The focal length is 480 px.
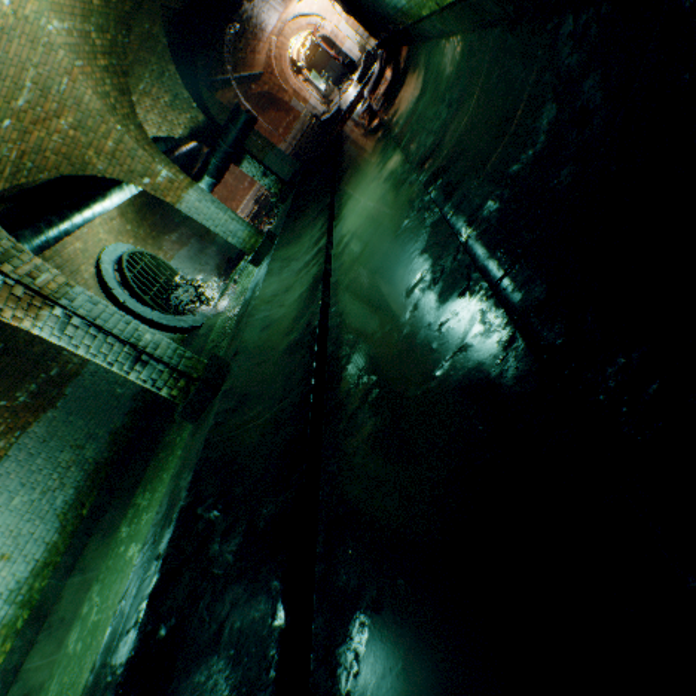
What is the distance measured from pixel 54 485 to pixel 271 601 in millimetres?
8057

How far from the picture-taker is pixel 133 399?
37.5 feet

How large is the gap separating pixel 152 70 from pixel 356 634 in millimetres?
13115

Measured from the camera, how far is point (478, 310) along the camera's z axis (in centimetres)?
266

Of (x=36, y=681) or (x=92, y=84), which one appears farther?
(x=92, y=84)

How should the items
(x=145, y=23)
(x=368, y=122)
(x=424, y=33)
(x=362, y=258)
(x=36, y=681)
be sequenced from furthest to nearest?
1. (x=368, y=122)
2. (x=145, y=23)
3. (x=424, y=33)
4. (x=36, y=681)
5. (x=362, y=258)

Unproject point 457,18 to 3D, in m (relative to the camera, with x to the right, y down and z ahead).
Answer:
(1.16, -3.43, 5.07)

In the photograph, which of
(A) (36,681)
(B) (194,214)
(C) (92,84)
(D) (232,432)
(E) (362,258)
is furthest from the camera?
(B) (194,214)

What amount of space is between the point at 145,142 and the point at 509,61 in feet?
24.8

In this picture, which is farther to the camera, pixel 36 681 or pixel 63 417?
pixel 63 417

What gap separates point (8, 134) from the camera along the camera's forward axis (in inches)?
300

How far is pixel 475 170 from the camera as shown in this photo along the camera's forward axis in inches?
138

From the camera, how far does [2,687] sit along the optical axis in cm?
632

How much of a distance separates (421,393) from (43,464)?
889cm

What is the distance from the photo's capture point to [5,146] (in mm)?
7725

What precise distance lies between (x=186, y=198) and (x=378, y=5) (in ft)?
17.2

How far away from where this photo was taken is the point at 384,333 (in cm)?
362

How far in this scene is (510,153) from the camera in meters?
3.02

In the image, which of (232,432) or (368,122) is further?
(368,122)

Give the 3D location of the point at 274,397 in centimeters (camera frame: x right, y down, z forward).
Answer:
(-68, 48, 453)

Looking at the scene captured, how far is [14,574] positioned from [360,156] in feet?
31.3

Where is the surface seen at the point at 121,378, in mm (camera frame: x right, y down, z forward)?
(-5387, 753, 11671)

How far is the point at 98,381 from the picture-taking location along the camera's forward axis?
11.2 meters
